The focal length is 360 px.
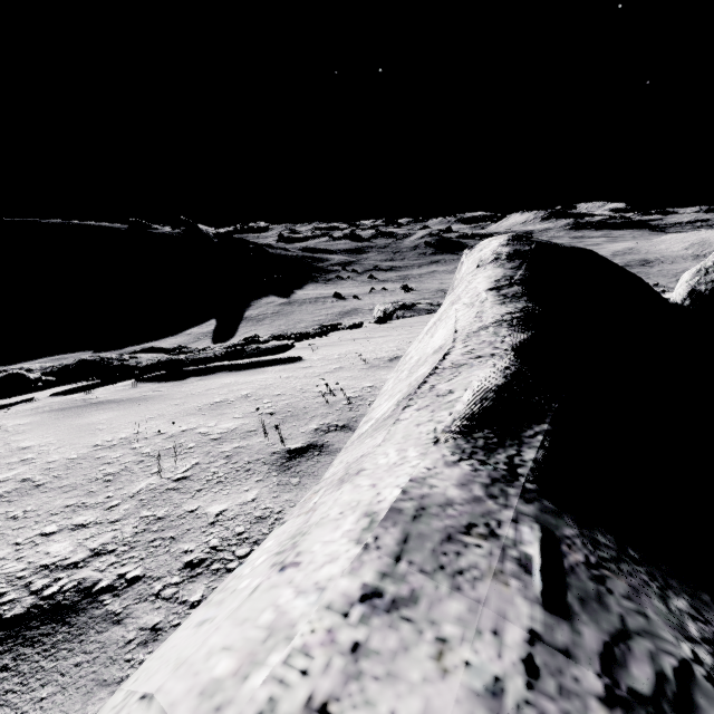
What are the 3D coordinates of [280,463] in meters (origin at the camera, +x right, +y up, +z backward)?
(-0.45, -0.62, -2.09)

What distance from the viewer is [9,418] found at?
11.2 ft

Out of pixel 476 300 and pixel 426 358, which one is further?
pixel 476 300

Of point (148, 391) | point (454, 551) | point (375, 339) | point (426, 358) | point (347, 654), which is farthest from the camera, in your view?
point (375, 339)

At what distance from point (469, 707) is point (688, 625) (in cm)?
70

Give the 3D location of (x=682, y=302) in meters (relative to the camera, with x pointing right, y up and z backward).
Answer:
(7.96, 1.32, -8.74)

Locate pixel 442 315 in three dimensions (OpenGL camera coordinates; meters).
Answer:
(0.90, 0.44, -3.74)

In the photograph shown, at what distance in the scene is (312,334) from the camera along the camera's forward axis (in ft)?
36.7

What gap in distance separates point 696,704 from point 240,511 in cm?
155

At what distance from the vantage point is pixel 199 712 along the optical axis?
2.41 ft

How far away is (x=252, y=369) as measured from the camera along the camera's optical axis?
16.3 feet

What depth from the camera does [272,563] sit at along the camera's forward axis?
1184 millimetres

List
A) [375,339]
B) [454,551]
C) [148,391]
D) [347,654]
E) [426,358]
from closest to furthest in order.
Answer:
1. [347,654]
2. [454,551]
3. [426,358]
4. [148,391]
5. [375,339]

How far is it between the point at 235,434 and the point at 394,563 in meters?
1.80

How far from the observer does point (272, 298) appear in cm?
7169

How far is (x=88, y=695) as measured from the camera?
36.9 inches

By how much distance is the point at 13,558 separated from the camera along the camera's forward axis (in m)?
1.44

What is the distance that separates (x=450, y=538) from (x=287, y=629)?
20.8 inches

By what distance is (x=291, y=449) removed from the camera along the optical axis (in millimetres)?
2266

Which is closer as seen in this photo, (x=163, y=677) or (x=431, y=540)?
(x=163, y=677)

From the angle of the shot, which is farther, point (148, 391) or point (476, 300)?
point (148, 391)

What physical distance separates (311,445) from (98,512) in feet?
3.70

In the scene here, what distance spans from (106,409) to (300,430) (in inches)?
85.2
